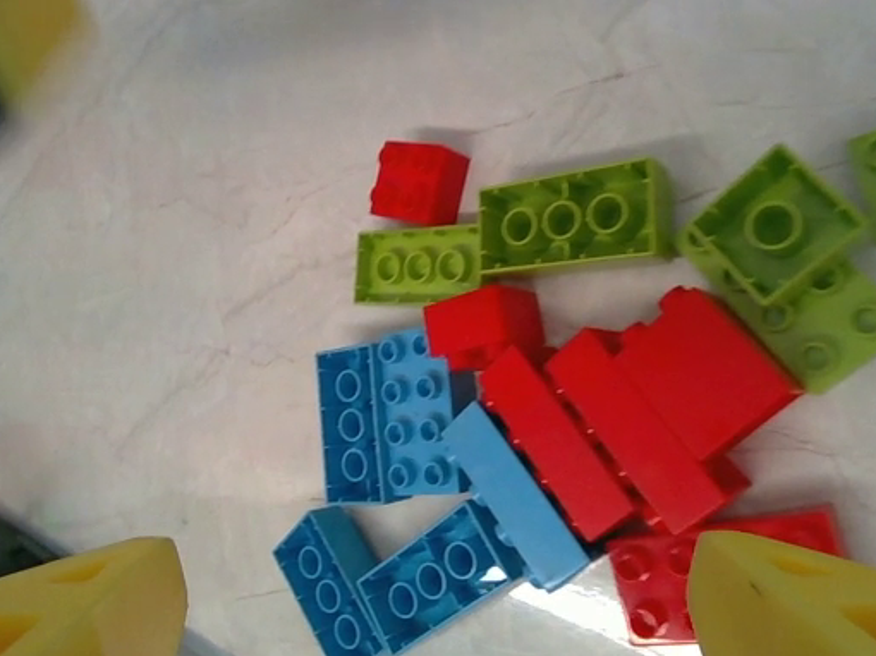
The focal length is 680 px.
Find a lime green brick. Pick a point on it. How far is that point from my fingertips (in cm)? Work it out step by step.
Where the fingertips would meet: pixel (433, 569), depth ≈ 9.3 cm
Lime green brick: pixel (425, 265), depth ≈ 27.7 cm
Ahead = object depth − fingertip depth = 27.7 − 9.3 = 18.4 cm
Right of the fingertips ≈ -0.1 cm
Down from the fingertips ≈ -5.5 cm
Total distance = √(ahead² + right² + down²) = √(18.4² + (-0.1)² + (-5.5)²) = 19.2 cm
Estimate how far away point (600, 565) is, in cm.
23.1
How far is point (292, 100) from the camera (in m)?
0.344
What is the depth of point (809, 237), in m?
0.179
